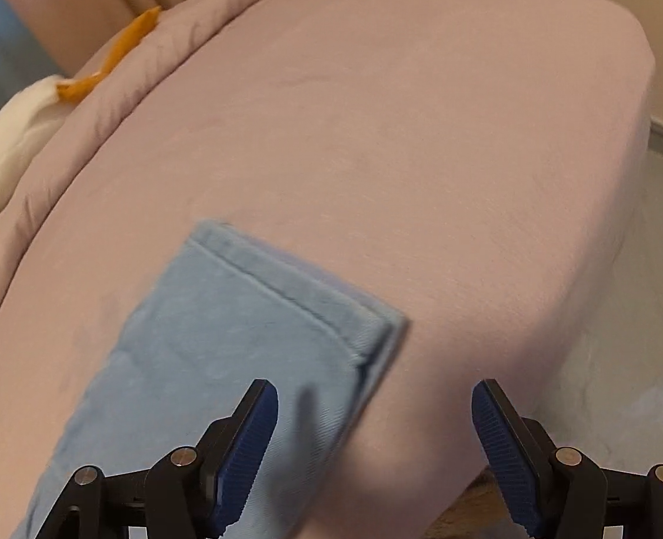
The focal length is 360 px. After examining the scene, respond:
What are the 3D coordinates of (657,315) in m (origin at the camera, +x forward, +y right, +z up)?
(0.486, 0.615, -0.079)

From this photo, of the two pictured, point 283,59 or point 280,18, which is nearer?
point 283,59

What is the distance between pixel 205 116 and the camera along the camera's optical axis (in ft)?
1.12

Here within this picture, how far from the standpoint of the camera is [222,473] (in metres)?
0.07

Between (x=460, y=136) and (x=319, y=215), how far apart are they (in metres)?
0.09

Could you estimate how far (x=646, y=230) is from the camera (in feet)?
1.84

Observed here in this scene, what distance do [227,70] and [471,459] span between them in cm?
46.7

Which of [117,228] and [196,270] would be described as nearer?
[196,270]

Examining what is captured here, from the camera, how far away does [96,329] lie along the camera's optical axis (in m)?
0.24

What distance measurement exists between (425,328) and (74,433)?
0.26m

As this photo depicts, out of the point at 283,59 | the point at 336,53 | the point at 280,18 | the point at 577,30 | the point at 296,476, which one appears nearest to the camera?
the point at 296,476

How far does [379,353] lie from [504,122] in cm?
14.6

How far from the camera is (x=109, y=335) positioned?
0.23 metres

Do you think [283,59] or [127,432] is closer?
[127,432]

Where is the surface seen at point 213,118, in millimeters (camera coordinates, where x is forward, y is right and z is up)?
(327, -118, 148)

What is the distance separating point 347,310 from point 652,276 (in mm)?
723

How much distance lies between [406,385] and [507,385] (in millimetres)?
39

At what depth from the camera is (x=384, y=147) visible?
20.5 centimetres

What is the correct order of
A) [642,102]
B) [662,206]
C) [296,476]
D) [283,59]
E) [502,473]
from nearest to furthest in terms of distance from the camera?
[502,473], [296,476], [642,102], [283,59], [662,206]

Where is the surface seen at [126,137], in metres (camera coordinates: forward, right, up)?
(0.463, -0.311, 0.199)

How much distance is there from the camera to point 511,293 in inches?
5.22

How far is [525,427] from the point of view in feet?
0.25

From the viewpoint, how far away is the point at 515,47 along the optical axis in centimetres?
21.2
